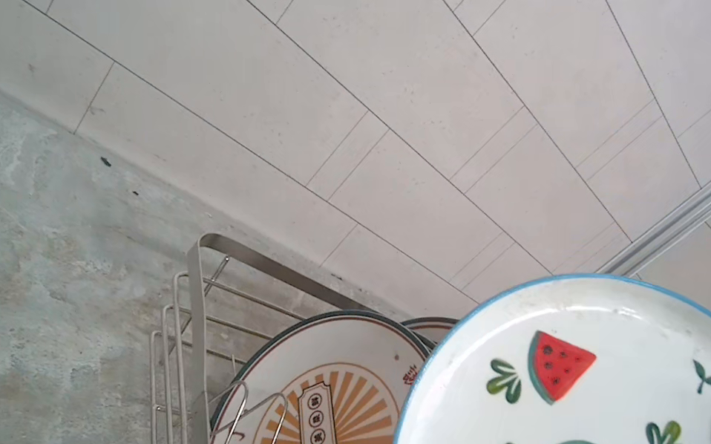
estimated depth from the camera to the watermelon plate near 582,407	0.247 meters.
